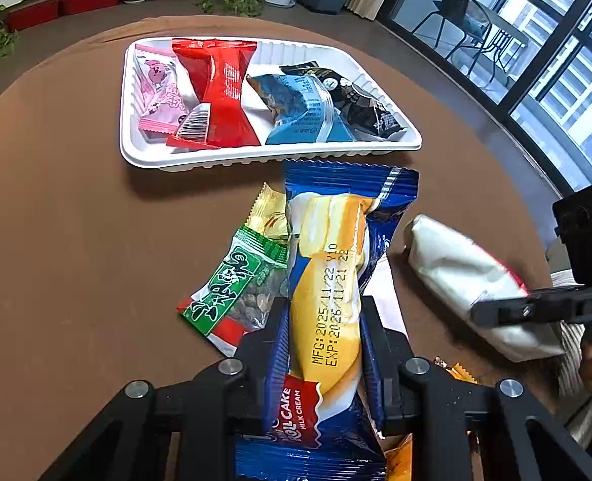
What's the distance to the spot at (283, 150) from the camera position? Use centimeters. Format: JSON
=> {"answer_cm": 22.5}
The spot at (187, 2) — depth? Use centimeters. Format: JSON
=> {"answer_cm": 155.0}
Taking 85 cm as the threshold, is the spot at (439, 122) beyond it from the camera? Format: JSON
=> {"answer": false}
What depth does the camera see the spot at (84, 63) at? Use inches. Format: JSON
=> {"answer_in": 10.4}
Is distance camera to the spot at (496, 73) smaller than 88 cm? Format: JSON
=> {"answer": false}
